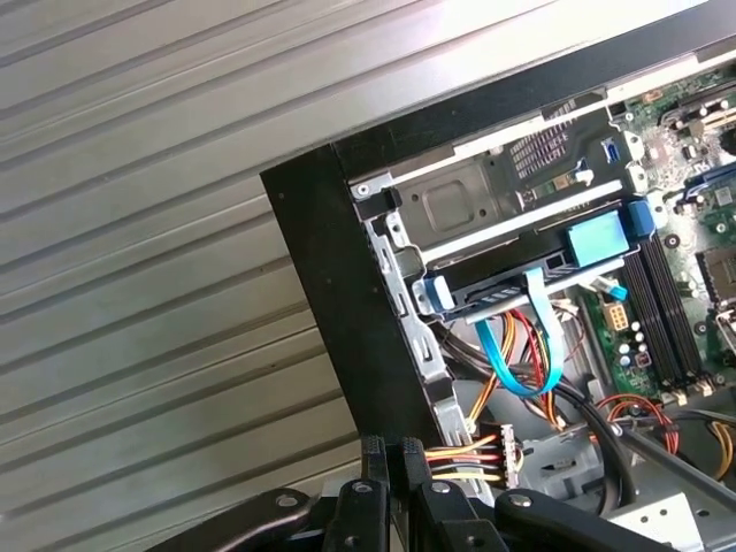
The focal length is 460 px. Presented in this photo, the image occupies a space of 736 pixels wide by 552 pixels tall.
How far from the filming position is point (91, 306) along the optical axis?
38.3 cm

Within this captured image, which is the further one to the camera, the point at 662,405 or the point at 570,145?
the point at 662,405

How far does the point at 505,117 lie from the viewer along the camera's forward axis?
0.668 ft

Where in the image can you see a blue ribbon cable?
[554, 342]

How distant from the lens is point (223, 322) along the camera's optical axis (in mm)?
384

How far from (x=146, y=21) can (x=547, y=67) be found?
339 millimetres

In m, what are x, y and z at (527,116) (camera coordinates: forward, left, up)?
(0.206, -0.073, 0.076)

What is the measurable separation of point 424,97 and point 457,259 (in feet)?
0.67

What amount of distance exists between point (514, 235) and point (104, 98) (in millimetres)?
356

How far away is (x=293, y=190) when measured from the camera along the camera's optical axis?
205mm

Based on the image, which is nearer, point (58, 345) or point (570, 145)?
point (570, 145)

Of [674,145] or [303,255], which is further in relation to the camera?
[674,145]

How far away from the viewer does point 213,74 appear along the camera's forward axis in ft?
1.24

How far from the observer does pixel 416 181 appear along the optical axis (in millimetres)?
372

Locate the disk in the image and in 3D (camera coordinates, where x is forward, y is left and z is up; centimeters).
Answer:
(495,289), at (22.6, -6.3, -0.3)

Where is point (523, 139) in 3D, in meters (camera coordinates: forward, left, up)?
(0.323, -0.111, 0.102)

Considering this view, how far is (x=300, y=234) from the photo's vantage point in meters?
0.21

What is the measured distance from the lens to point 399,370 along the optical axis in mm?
208

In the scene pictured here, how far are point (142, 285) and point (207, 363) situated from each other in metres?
0.09
